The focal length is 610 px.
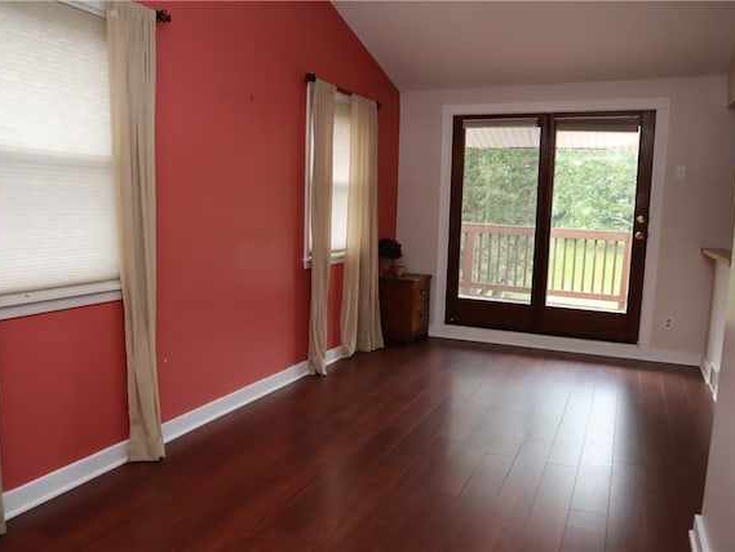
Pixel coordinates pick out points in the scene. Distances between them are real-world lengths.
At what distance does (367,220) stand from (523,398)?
1.78 metres

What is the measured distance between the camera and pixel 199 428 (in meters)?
3.15

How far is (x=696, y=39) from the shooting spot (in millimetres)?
4043

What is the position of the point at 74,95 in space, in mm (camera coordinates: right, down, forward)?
(-1155, -712, 2370)

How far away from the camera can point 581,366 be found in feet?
15.2

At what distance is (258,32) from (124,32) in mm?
1116

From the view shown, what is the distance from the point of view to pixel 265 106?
357cm

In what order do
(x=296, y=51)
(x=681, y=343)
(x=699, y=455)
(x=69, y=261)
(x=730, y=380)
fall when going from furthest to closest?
(x=681, y=343), (x=296, y=51), (x=699, y=455), (x=69, y=261), (x=730, y=380)

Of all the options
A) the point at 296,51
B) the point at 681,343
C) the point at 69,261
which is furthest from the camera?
the point at 681,343

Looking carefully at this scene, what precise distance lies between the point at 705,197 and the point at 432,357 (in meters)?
2.37

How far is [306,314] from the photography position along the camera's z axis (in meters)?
4.17

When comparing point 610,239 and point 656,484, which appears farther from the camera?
point 610,239

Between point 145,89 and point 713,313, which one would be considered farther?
point 713,313

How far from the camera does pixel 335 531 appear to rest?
2.22m

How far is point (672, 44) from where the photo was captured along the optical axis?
4147 millimetres

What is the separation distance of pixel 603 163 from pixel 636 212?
46 centimetres

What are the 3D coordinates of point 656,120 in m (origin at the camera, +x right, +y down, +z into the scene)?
(2.21, -1.18, 4.67)

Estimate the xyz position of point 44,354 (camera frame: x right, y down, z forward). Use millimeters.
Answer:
(-1251, 305, 2330)

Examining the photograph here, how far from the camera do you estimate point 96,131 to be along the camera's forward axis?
2467mm

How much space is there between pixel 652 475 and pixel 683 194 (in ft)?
8.68

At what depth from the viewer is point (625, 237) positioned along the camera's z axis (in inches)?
193

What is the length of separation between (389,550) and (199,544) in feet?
2.17

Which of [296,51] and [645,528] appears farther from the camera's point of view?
[296,51]
